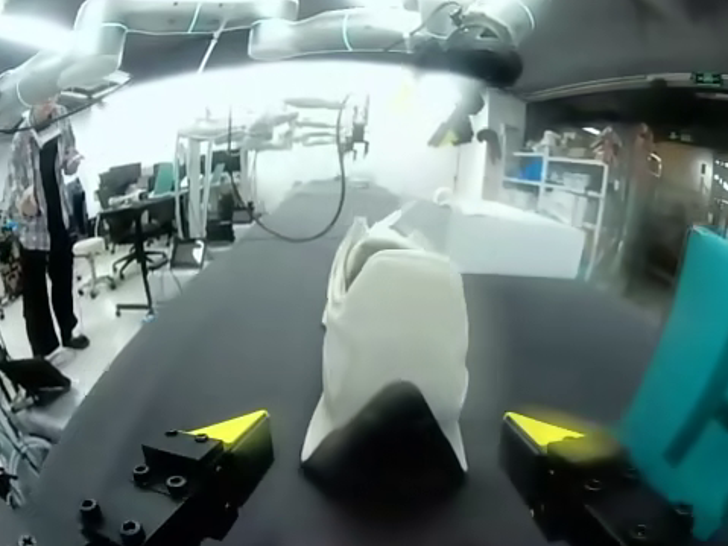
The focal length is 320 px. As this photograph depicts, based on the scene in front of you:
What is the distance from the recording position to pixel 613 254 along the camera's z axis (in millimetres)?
2688

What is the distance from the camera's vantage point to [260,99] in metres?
1.51

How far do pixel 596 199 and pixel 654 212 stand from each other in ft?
2.82

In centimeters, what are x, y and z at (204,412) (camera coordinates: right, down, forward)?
(-11.1, 9.2, 18.5)

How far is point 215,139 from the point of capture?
1.79 m

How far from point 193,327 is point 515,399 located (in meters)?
0.31

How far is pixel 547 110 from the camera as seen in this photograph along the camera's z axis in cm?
410.3

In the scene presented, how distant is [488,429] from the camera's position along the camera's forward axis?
0.595ft

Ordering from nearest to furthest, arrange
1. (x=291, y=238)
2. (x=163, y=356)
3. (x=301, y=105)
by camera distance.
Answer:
(x=163, y=356)
(x=291, y=238)
(x=301, y=105)

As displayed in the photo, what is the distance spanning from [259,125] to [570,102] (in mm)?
4470

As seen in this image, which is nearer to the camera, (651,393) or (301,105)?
(651,393)

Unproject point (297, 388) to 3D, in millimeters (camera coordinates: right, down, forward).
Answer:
(-50, 83, 220)

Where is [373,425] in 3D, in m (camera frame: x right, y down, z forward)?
(0.003, 0.061, 0.120)

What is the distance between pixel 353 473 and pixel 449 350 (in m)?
0.09

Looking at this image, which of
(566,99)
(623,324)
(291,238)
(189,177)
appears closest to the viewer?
(623,324)

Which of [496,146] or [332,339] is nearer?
[332,339]

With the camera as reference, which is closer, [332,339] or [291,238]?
[332,339]

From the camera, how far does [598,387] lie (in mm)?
216

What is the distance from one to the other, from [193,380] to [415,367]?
0.19m

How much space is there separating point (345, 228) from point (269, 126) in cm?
121.5

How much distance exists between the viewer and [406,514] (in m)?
0.12

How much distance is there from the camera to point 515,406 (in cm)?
20.2

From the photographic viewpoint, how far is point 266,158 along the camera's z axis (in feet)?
13.52
